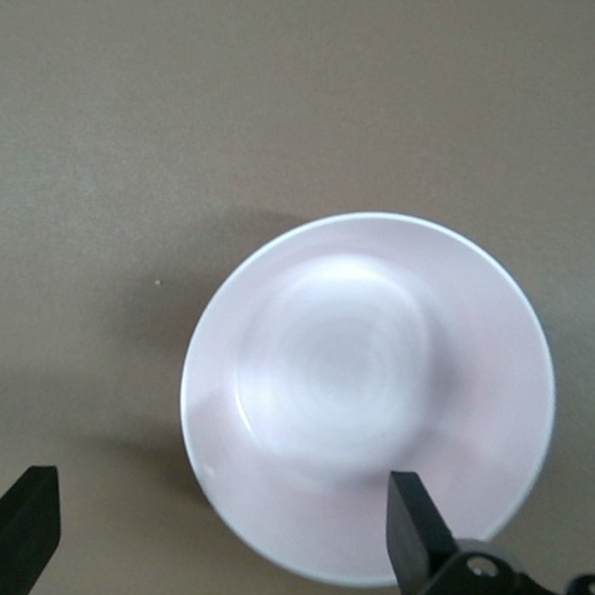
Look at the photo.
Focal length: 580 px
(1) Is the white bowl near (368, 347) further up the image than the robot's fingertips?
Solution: yes
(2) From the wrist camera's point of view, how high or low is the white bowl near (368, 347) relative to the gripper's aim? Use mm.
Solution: up: 34
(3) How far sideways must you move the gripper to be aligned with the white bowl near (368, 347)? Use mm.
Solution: right: 52
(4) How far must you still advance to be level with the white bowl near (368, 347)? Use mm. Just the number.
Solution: 62
